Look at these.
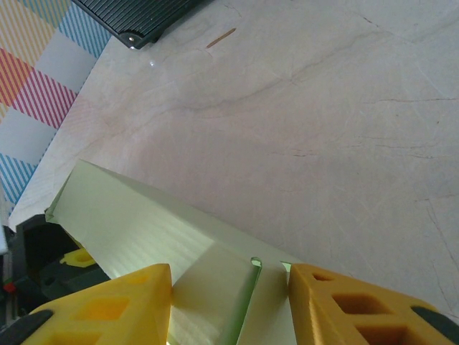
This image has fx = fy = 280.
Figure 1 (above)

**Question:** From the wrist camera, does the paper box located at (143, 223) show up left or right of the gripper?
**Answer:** left

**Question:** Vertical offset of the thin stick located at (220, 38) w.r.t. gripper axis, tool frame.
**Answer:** 6.9 cm up

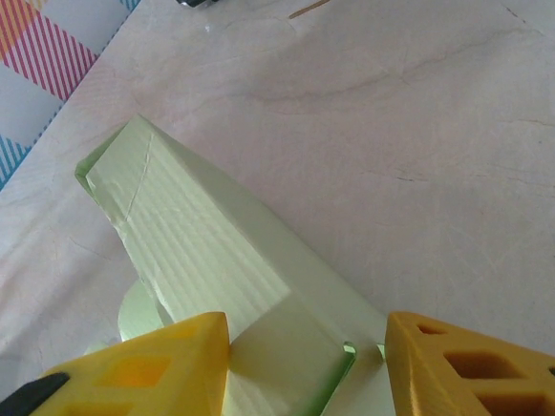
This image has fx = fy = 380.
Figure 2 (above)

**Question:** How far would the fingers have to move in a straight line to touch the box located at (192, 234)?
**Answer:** roughly 5.2 cm

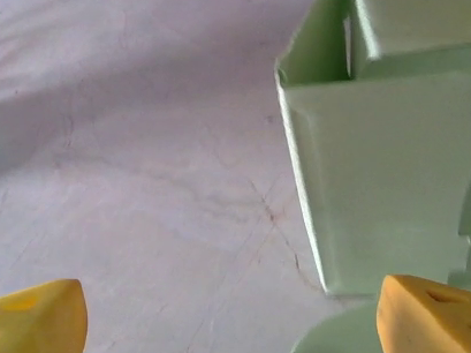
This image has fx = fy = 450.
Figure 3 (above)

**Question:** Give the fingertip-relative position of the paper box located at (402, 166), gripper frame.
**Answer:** 3.8 cm right; 2.1 cm up; 1.9 cm forward

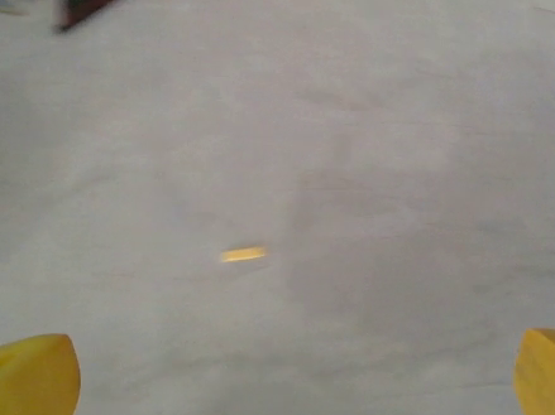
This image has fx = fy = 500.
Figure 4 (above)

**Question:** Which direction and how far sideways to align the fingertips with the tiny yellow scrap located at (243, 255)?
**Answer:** 2.5 cm left

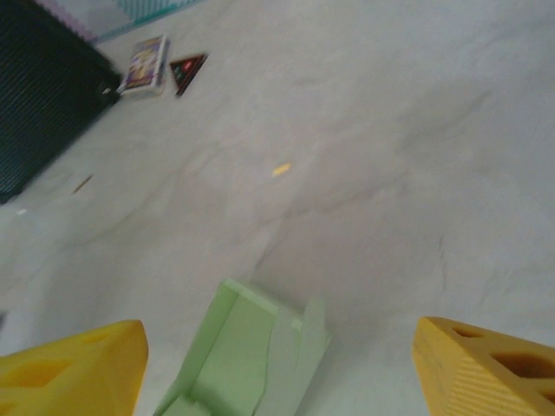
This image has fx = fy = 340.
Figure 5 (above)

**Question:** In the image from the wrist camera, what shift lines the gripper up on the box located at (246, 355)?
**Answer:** 2.8 cm left; 19.7 cm down

